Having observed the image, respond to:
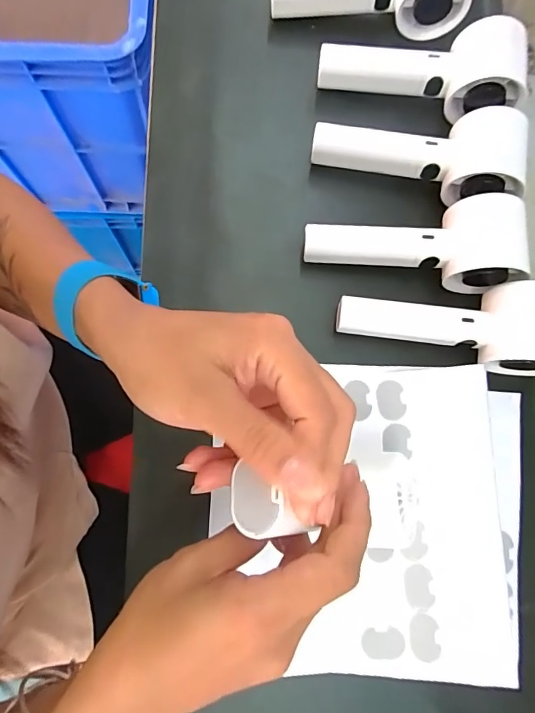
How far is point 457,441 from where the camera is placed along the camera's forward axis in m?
0.331

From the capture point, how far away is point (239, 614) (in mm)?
175

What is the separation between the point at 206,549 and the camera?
0.207 meters

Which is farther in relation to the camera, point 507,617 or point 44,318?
point 507,617

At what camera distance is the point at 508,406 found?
334 millimetres

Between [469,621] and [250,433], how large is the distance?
0.825 feet

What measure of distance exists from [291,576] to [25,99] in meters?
0.561

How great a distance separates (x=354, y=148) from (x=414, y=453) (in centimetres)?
22.8

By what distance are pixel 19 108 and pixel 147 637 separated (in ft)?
1.848

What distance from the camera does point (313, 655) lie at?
0.308m

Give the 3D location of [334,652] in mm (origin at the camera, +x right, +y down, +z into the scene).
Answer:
(45, 199, 310)

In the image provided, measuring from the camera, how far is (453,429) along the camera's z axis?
33.2cm

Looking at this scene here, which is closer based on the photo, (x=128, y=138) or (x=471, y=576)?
(x=471, y=576)

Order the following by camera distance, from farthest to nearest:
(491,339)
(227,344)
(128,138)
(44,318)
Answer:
(128,138)
(491,339)
(44,318)
(227,344)

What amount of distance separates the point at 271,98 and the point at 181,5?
0.382 feet

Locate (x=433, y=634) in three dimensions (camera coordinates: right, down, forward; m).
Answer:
(0.111, 0.186, 0.310)

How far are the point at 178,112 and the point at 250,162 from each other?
0.070m

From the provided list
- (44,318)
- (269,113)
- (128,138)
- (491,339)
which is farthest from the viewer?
(128,138)

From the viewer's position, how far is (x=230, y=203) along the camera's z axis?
0.362 meters

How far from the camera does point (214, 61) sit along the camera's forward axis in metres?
0.375

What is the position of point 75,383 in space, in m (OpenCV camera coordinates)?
(-0.230, 0.032, 0.539)

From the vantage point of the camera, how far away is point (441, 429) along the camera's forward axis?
33.2cm
